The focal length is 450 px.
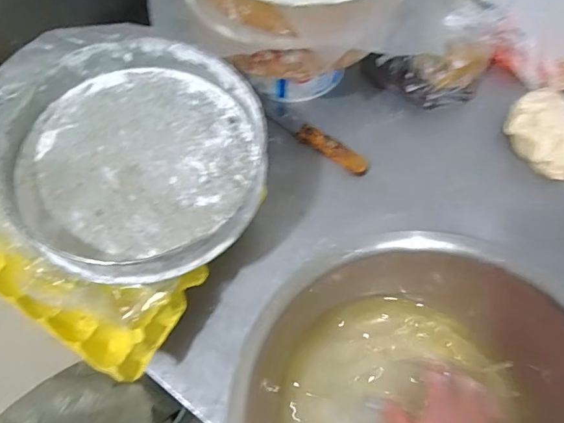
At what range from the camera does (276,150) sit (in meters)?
0.752

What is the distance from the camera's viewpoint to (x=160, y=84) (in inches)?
23.67

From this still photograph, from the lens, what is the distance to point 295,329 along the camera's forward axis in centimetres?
59.1

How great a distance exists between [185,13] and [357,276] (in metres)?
0.432

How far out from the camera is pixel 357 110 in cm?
79.5

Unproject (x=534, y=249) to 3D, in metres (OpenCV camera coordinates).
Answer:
(0.368, 0.055, 0.697)

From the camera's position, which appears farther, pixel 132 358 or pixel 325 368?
pixel 325 368

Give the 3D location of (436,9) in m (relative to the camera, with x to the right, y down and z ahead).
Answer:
(0.228, -0.301, 0.697)

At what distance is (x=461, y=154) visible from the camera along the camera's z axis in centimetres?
75.5

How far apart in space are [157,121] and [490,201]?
51.5 cm

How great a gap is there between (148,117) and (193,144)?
7.3cm

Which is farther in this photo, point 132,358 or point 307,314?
point 307,314

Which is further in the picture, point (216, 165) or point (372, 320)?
point (372, 320)

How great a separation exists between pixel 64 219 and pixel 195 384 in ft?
0.907

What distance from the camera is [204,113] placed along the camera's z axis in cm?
59.3

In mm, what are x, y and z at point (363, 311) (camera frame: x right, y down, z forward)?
(107, 134, 616)

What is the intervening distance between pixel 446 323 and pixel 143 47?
53.2 cm

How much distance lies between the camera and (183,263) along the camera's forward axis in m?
0.497

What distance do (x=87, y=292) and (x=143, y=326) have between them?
0.240ft

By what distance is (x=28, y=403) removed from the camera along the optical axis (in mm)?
875

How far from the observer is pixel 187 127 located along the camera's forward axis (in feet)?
1.904

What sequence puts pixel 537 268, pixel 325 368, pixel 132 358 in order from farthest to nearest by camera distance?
pixel 537 268 > pixel 325 368 > pixel 132 358

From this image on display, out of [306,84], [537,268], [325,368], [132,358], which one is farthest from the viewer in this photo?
[306,84]
